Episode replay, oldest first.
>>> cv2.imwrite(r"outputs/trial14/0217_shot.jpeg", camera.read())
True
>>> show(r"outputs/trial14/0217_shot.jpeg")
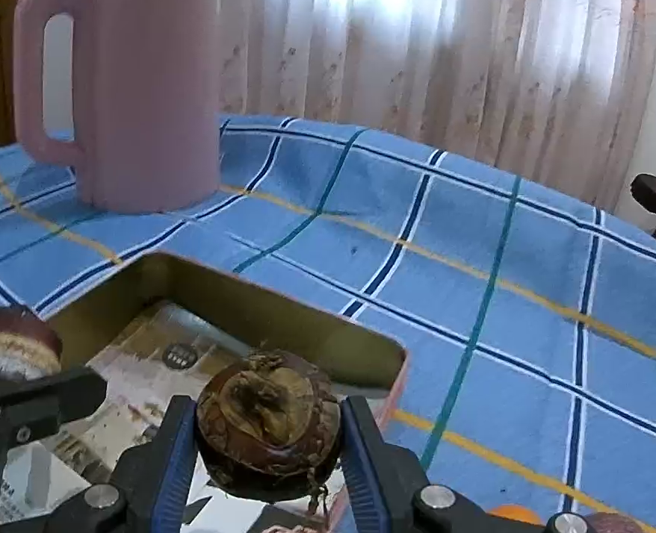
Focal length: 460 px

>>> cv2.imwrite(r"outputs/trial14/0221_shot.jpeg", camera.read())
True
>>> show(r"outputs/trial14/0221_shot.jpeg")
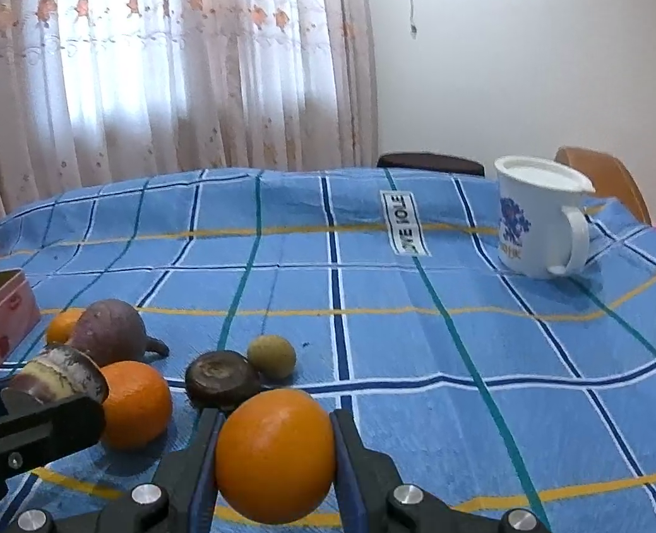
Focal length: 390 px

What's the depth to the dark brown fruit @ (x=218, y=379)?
Looks like 0.177 m.
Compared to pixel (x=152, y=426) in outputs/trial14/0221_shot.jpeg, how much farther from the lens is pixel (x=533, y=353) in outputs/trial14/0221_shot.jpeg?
Pixel (x=533, y=353) in outputs/trial14/0221_shot.jpeg is farther by 0.072 m.
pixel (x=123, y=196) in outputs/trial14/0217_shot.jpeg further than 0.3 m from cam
Yes
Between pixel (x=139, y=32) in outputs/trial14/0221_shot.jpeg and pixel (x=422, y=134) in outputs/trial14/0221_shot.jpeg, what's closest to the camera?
Looks like pixel (x=139, y=32) in outputs/trial14/0221_shot.jpeg.
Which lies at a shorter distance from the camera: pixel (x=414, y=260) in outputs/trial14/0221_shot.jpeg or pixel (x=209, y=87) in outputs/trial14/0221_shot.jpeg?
pixel (x=414, y=260) in outputs/trial14/0221_shot.jpeg
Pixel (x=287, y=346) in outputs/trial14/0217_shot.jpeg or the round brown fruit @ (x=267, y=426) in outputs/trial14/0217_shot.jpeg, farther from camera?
That's pixel (x=287, y=346) in outputs/trial14/0217_shot.jpeg.
